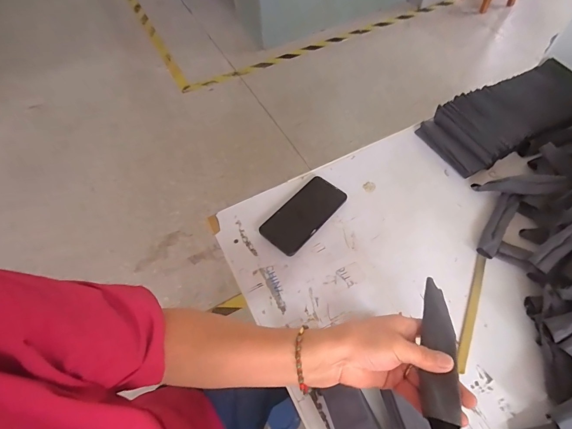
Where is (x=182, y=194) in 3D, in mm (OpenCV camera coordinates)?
(-511, -99, 1667)

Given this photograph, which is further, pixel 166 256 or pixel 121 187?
pixel 121 187

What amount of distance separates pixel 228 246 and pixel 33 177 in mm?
1889

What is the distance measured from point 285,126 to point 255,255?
134.7 centimetres

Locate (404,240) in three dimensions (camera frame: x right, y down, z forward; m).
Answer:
(0.209, 0.045, 0.571)

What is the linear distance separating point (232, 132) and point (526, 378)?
173.4cm

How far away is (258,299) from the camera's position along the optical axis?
0.527 metres

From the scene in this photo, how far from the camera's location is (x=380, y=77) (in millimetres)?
2221

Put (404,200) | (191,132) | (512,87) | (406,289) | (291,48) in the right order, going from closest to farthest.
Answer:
(406,289)
(404,200)
(512,87)
(191,132)
(291,48)

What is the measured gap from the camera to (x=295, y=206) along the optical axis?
594mm

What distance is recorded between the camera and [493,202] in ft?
1.928

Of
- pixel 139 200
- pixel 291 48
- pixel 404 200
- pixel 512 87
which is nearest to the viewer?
pixel 404 200

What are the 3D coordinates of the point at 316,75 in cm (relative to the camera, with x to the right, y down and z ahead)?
(19.1, -86.1, 203.8)

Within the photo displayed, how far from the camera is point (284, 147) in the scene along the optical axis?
1.748m

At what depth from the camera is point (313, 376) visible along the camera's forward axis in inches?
13.03

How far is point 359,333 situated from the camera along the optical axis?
1.076ft

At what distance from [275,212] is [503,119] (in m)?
0.496

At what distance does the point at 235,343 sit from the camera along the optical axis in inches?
13.82

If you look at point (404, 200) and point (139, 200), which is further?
point (139, 200)

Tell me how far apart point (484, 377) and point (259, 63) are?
7.344 ft

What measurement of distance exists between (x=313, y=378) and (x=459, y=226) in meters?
0.399

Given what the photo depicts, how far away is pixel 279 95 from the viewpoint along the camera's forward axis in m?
1.928
